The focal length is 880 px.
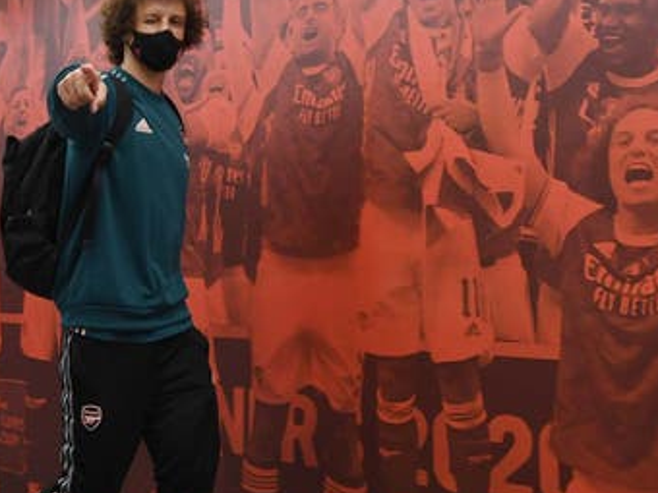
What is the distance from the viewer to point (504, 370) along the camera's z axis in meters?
2.34

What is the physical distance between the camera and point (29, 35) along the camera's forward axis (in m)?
3.64

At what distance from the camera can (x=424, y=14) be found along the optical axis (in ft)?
8.43

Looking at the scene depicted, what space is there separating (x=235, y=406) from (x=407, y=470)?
680 mm

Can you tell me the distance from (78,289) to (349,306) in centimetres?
85

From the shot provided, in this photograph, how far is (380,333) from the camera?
259 centimetres

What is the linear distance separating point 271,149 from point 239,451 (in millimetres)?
998

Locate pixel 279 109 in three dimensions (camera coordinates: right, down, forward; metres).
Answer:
(-0.16, -0.44, 2.87)

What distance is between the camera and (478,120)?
244cm

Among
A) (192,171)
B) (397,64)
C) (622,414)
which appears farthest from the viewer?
(192,171)

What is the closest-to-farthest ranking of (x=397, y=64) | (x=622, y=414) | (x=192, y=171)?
(x=622, y=414) → (x=397, y=64) → (x=192, y=171)

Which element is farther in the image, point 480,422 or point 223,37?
point 223,37

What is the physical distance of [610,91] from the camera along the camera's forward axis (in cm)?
225

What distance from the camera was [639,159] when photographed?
219 centimetres

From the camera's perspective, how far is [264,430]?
2810 millimetres

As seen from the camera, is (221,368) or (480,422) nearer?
(480,422)

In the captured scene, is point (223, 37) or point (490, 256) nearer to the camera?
point (490, 256)

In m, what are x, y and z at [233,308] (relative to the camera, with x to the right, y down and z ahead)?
(-0.32, 0.21, 2.93)

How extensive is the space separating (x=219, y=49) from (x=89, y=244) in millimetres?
1129

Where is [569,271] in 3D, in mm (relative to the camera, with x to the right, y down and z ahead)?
(614, 66, 2265)

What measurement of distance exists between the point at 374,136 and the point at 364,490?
1.05 metres

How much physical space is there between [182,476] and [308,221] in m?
0.95

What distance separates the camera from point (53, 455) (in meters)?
3.40
